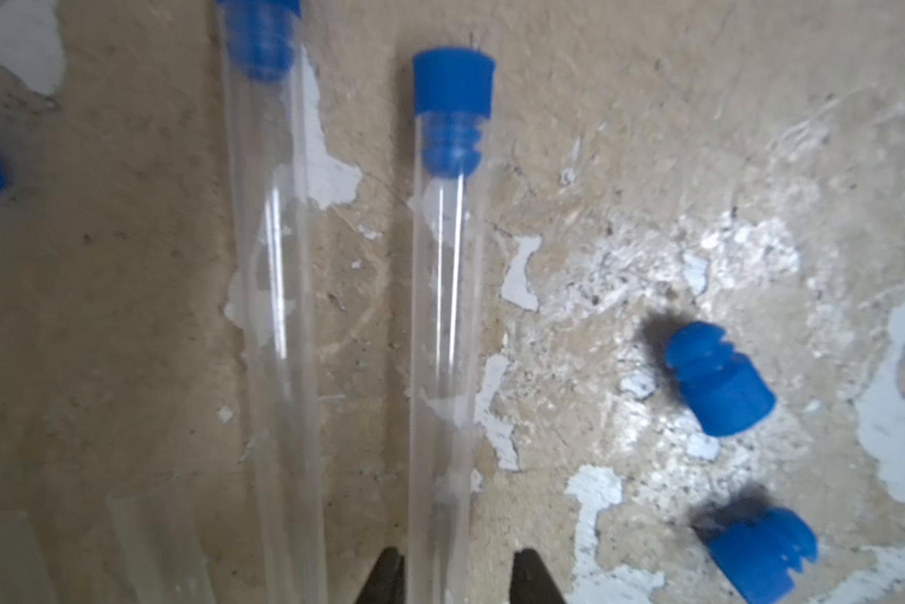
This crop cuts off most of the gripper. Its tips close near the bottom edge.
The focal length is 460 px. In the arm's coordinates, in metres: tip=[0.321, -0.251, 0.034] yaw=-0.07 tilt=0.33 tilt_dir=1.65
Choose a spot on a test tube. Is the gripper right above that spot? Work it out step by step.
Test tube: at (454, 73)
Where the gripper would land: (463, 517)
Gap right in the picture ≈ -0.001 m
Gap up in the picture ≈ 0.094 m
Picture right, in the arm's axes = (cos(yaw), sin(yaw)) = (cos(-0.07), sin(-0.07)) = (0.998, -0.070)
Picture up, in the arm's axes = (-sin(yaw), cos(yaw)) = (0.070, 0.998)
Move = gap right * picture right + gap up * picture up = -0.001 * (0.998, -0.070) + 0.094 * (0.070, 0.998) = (0.006, 0.094) m
Goal = tip + move = (0.321, -0.251) + (0.006, 0.094) = (0.327, -0.157) m
Distance to move = sqrt(0.006^2 + 0.094^2) = 0.094 m
Lined up (within 0.02 m)? 0.094 >= 0.02, so no
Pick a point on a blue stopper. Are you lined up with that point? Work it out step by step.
Blue stopper: at (727, 395)
Where the gripper would land: (463, 517)
Gap right in the picture ≈ 0.055 m
Gap up in the picture ≈ 0.035 m
Picture right, in the arm's axes = (cos(yaw), sin(yaw)) = (cos(-0.07), sin(-0.07)) = (0.998, -0.070)
Picture up, in the arm's axes = (-sin(yaw), cos(yaw)) = (0.070, 0.998)
Move = gap right * picture right + gap up * picture up = 0.055 * (0.998, -0.070) + 0.035 * (0.070, 0.998) = (0.057, 0.031) m
Goal = tip + move = (0.321, -0.251) + (0.057, 0.031) = (0.378, -0.220) m
Distance to move = sqrt(0.057^2 + 0.031^2) = 0.065 m
Lined up (within 0.02 m)? 0.065 >= 0.02, so no
